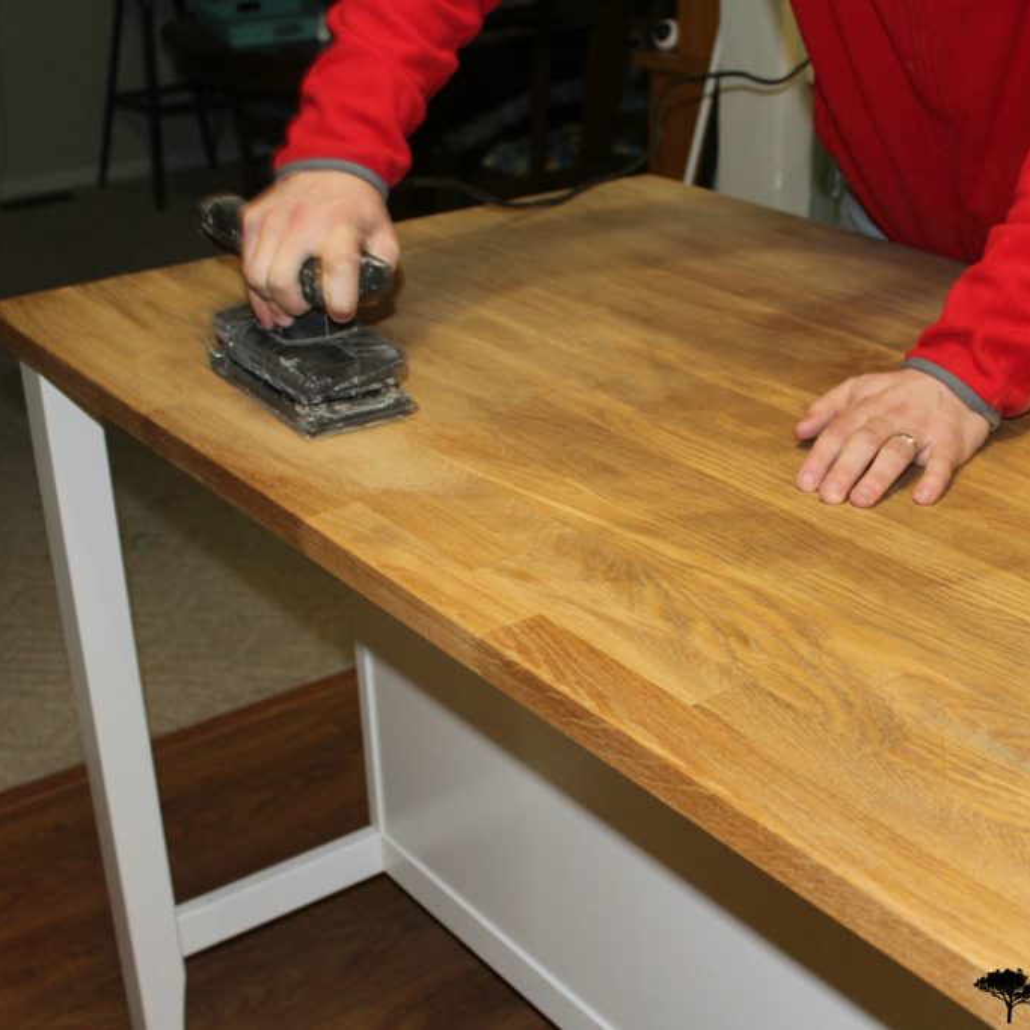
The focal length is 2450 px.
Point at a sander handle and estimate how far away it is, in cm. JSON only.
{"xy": [311, 269], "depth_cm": 184.8}
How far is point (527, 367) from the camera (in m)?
1.912
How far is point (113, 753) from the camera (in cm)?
228.1
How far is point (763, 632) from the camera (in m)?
1.538
